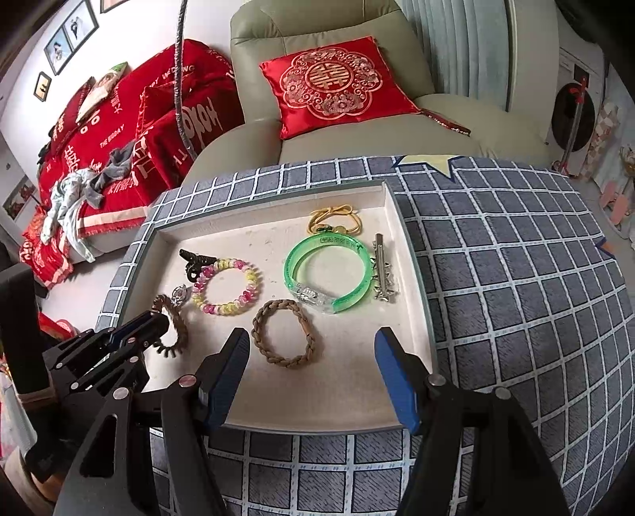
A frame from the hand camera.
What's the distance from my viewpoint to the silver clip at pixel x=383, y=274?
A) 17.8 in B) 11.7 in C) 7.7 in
C
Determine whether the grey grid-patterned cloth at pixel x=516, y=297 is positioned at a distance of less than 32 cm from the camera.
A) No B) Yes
B
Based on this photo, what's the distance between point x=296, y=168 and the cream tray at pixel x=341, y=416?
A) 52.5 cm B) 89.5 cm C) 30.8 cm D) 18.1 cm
C
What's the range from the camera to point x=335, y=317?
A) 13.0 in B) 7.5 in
B
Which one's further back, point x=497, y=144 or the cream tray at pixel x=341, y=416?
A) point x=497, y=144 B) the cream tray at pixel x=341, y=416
A
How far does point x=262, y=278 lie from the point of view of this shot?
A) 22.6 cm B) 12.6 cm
A
